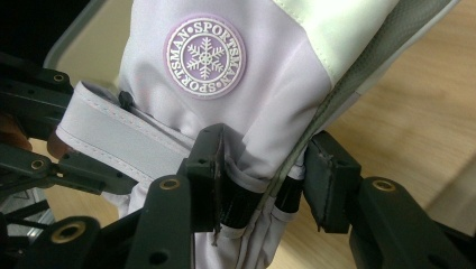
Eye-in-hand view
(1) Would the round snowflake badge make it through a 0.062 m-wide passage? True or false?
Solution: True
